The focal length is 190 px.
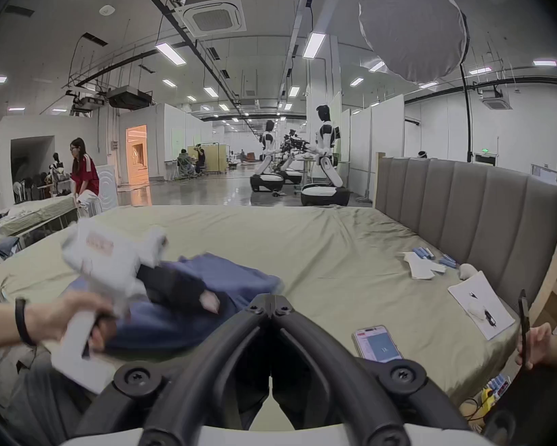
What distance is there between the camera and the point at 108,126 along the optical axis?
4895 mm

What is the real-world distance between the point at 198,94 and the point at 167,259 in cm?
930.2

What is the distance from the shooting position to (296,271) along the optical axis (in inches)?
20.65

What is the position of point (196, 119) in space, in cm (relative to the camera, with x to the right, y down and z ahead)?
(-359.6, -453.1, 717.4)

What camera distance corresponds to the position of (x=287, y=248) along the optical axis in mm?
657

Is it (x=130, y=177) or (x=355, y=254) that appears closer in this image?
(x=355, y=254)

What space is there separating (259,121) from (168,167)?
4.31 m

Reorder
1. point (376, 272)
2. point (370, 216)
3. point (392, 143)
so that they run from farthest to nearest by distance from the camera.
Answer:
1. point (392, 143)
2. point (370, 216)
3. point (376, 272)

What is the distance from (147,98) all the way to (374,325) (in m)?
8.63

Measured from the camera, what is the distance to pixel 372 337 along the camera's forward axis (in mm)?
294

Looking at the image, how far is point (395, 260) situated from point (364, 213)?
575 mm

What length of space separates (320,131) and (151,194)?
455.6 cm

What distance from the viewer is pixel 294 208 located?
1191mm

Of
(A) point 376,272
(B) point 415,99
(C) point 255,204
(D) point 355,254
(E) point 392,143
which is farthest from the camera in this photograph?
(B) point 415,99

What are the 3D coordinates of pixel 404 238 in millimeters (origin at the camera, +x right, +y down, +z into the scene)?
(547, 70, 724)

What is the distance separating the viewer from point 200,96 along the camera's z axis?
703.0 centimetres

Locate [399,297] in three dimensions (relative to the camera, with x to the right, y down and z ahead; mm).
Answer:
(299, 185, 396)

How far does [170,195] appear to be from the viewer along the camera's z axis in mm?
4311

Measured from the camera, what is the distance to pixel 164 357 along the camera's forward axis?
23.5 cm

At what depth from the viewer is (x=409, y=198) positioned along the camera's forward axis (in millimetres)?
816

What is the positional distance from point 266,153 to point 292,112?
5153 mm

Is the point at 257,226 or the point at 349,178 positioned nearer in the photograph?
the point at 257,226

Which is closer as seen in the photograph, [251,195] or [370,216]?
[370,216]
